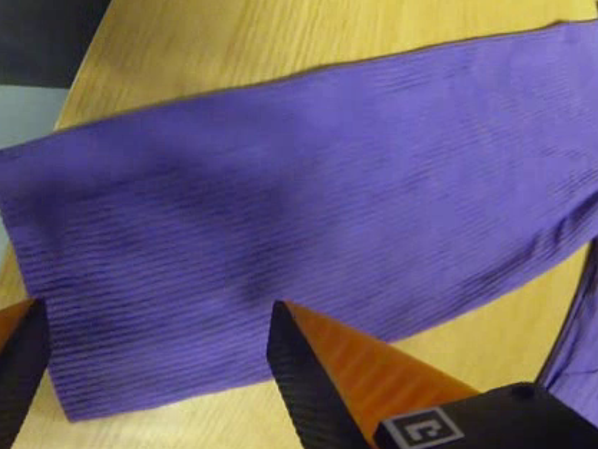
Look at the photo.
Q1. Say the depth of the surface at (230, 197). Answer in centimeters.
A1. 17.5

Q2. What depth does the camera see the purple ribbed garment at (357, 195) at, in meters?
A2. 0.198

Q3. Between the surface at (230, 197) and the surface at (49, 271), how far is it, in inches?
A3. 3.0

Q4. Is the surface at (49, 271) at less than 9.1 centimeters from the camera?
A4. No.

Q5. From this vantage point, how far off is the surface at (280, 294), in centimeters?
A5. 18.5

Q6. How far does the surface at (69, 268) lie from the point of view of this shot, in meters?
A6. 0.151

